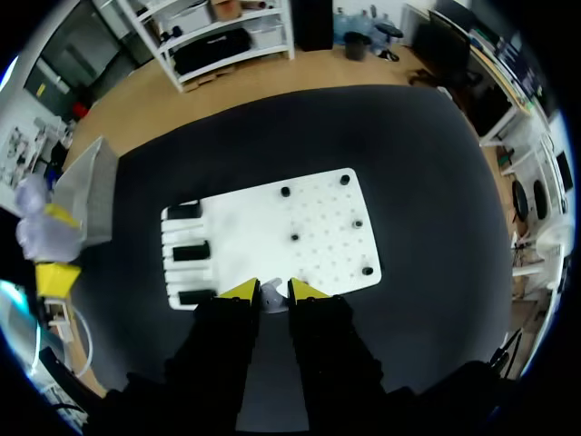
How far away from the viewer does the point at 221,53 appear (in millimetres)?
1254

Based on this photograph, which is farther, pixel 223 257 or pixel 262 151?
pixel 262 151

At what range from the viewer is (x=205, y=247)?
0.216 meters

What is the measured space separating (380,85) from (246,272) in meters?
0.428

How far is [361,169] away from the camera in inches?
10.05

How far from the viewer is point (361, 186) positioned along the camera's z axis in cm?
24.9

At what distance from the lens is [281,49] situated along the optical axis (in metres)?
1.305

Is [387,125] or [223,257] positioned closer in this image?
[223,257]

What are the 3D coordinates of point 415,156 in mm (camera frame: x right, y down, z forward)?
(223, -90, 250)

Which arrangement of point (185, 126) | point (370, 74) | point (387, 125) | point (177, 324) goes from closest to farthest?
1. point (177, 324)
2. point (387, 125)
3. point (185, 126)
4. point (370, 74)

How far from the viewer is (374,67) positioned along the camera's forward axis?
129.7 cm

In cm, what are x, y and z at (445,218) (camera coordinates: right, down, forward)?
(26.0, 1.1, 21.8)

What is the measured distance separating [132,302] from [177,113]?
1.677 m

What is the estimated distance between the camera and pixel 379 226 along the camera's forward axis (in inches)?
9.15

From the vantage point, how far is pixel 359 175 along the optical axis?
9.97 inches

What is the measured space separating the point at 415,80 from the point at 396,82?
0.275 meters

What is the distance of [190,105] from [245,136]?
1.544 m

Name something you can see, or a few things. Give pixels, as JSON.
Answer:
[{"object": "small pale earbud", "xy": [272, 293]}]
